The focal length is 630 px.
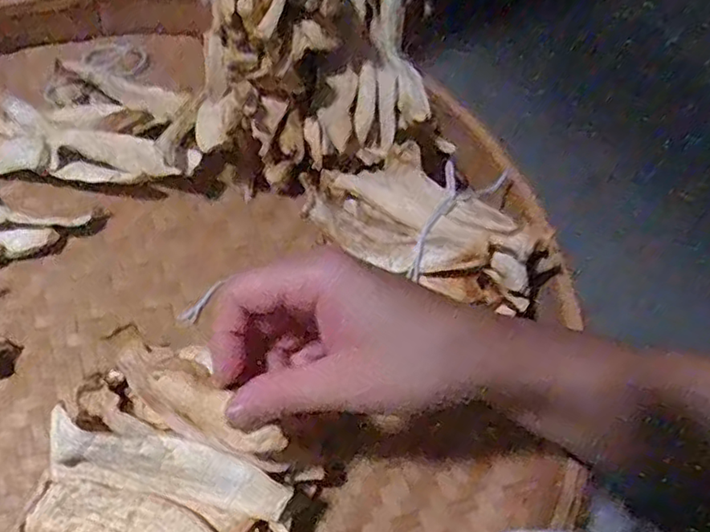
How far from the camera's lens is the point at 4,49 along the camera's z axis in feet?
1.707

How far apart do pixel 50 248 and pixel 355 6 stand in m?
0.262

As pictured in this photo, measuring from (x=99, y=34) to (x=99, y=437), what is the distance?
0.376 metres

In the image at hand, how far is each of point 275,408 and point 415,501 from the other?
0.149 meters

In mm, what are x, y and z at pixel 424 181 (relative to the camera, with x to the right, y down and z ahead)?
(43, -52, 409)

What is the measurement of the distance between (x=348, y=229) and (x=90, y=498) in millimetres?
210

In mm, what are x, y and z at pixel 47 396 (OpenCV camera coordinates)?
(-185, 79, 355)

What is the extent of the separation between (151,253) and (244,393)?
0.188m

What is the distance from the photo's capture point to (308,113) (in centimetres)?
43.5

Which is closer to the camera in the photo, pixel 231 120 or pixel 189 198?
pixel 231 120

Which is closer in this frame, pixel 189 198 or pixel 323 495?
pixel 323 495

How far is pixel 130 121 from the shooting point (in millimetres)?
434

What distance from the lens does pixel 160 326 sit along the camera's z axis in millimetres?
390

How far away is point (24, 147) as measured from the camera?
42.5 cm

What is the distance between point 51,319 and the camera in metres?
0.380

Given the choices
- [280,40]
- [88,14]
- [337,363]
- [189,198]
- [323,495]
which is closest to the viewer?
[337,363]

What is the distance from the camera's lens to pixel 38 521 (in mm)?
284

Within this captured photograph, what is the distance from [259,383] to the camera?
0.267 m

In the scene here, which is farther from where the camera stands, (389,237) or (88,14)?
(88,14)

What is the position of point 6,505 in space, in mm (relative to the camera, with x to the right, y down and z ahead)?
(-197, 136, 326)

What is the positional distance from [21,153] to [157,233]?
113 mm

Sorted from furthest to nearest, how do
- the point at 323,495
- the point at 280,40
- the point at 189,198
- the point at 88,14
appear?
1. the point at 88,14
2. the point at 189,198
3. the point at 280,40
4. the point at 323,495

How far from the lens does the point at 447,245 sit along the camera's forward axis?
1.236 feet
